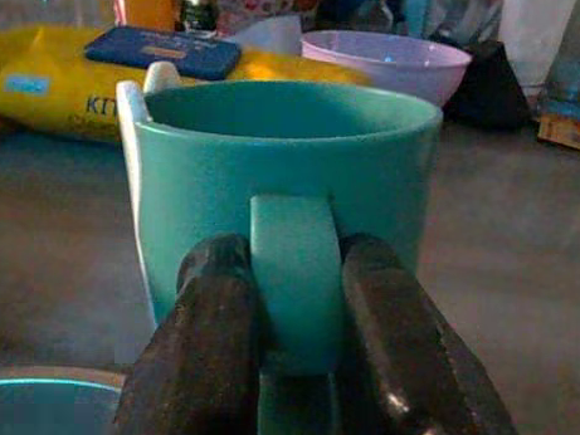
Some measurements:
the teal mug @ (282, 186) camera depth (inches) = 4
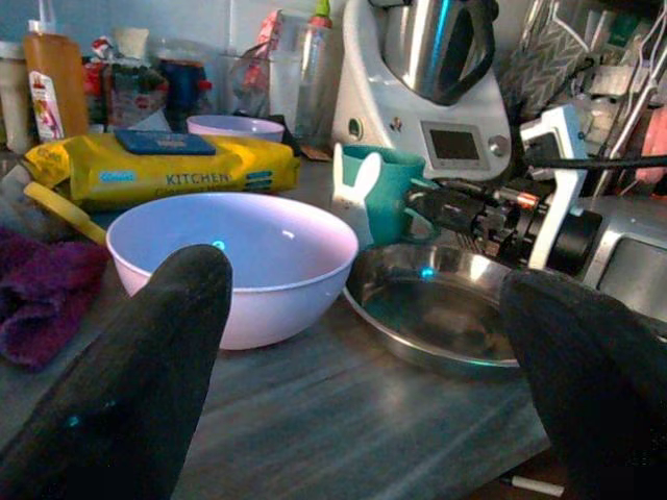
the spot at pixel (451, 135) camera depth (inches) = 26
